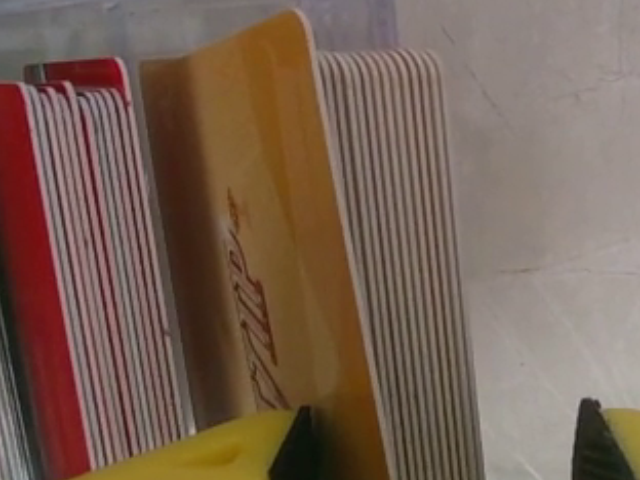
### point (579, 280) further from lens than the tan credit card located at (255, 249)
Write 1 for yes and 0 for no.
1

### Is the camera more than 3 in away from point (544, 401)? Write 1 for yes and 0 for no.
1

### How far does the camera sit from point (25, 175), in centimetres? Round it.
The distance between the lens and point (25, 175) is 10 cm.

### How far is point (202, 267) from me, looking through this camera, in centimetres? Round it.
From where the picture was taken, point (202, 267) is about 11 cm away.

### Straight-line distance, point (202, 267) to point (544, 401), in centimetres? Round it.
Straight-line distance, point (202, 267) to point (544, 401): 9 cm.

